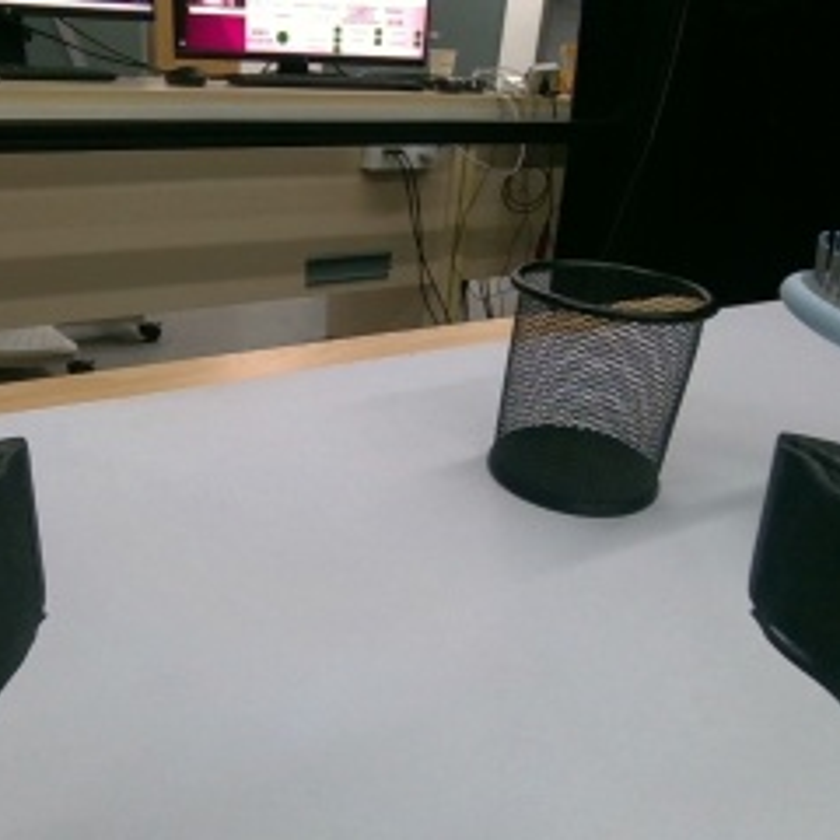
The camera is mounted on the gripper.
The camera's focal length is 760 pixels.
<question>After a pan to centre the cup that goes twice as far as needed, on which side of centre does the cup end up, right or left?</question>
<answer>left</answer>
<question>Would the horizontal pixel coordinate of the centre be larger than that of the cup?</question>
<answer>no</answer>
